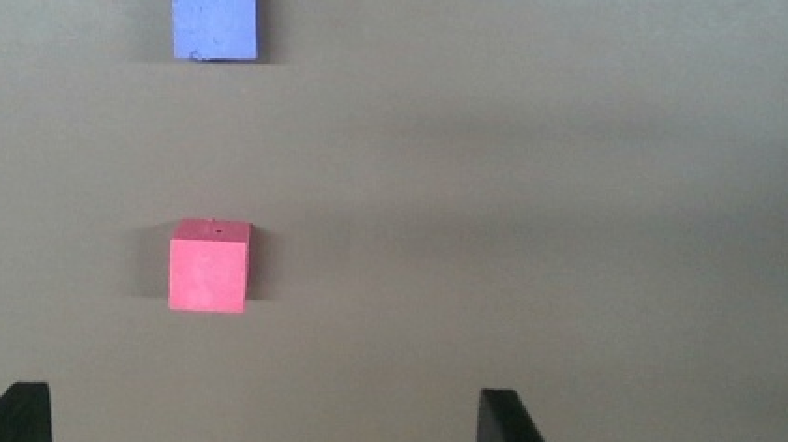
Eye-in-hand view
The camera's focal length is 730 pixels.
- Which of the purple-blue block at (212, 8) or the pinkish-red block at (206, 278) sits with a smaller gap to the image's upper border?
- the purple-blue block
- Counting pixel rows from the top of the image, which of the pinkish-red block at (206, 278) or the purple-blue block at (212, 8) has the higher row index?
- the pinkish-red block
